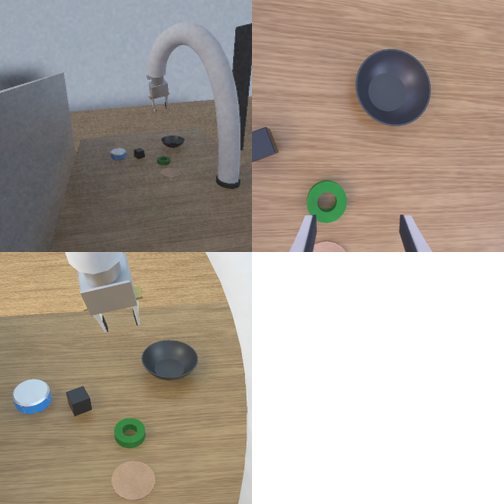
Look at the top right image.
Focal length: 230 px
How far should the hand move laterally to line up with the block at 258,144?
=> 141 millimetres left
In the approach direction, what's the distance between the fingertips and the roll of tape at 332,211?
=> 210 millimetres
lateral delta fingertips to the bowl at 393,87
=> 78 millimetres right
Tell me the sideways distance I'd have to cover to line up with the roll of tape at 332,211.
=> 32 millimetres left
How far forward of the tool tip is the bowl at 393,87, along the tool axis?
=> 314 millimetres
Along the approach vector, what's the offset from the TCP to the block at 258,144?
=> 206 millimetres
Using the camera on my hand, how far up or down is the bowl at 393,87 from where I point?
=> 62 millimetres up
